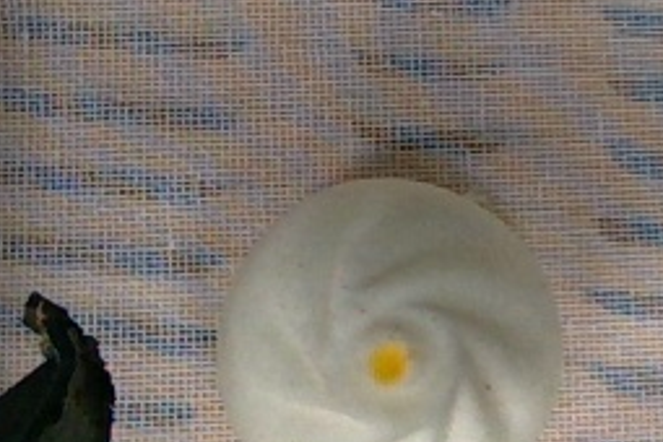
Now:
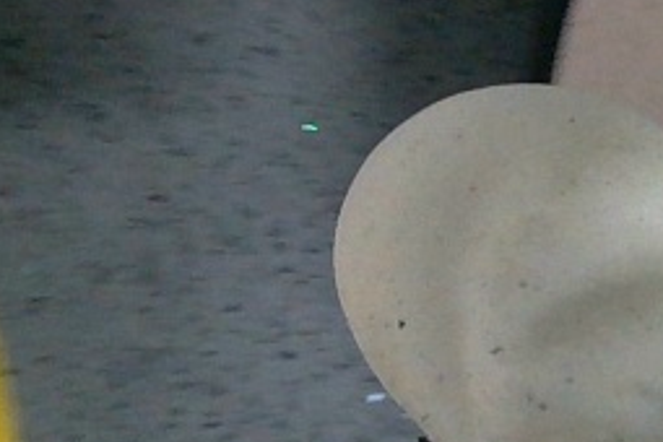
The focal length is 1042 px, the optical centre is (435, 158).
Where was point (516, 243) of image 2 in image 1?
out of view
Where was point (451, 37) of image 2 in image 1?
out of view
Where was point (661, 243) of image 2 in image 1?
out of view
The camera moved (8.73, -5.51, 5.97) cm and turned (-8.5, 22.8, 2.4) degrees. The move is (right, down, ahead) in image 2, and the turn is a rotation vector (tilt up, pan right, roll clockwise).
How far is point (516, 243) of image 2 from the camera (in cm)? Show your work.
Same point in image 1: out of view, so can't triangulate
Depth by eye ≈ 8.0 cm
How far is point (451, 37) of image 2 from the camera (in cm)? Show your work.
Same point in image 1: out of view, so can't triangulate
Depth by eye ≈ 21.7 cm
